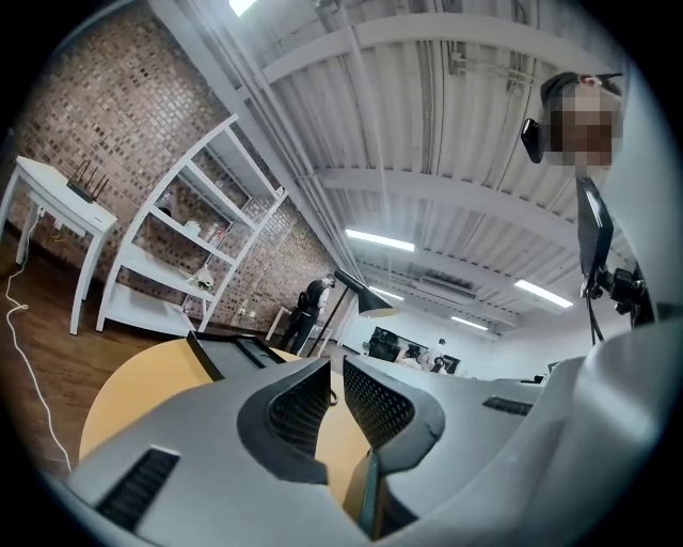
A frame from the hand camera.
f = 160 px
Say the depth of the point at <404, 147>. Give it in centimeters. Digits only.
158
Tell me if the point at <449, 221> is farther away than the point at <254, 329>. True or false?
False.
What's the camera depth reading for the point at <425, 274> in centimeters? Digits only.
386
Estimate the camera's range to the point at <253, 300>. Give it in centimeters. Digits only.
249
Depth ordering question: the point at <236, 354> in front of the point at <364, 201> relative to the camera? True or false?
True.
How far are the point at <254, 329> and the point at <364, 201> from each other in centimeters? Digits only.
302
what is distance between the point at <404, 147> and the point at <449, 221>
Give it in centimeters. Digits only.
132
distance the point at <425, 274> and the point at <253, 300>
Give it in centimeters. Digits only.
389
